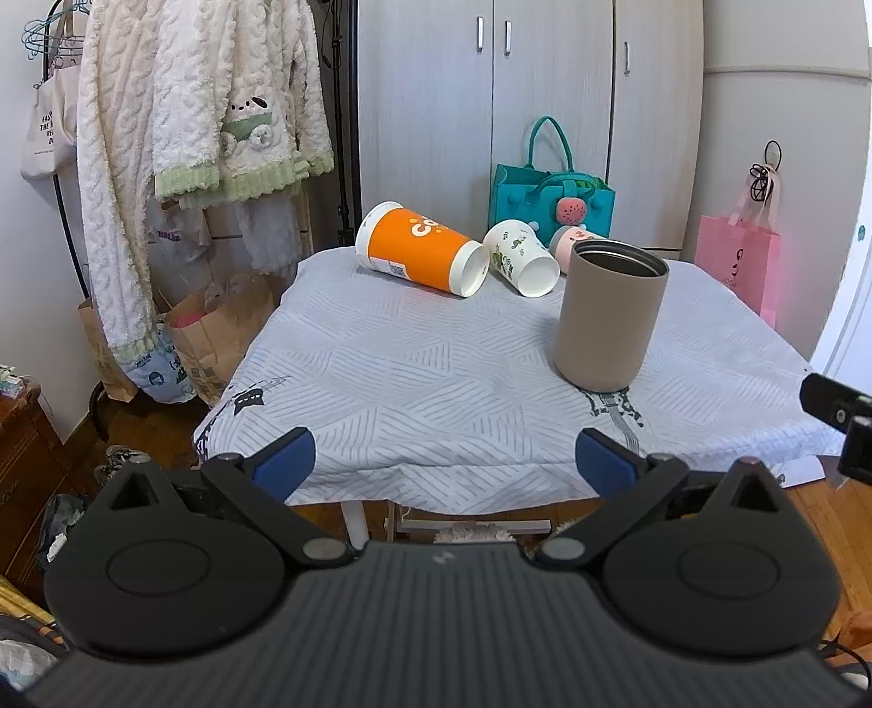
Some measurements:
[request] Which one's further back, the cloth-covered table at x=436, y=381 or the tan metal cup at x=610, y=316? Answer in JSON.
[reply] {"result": "cloth-covered table"}
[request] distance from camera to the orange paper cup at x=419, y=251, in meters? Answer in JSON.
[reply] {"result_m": 0.425}
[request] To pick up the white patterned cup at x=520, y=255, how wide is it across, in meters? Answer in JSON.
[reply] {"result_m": 0.057}
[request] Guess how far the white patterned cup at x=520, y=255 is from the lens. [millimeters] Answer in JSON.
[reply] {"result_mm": 429}
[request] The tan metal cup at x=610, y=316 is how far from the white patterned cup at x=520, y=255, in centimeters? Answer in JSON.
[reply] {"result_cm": 18.2}
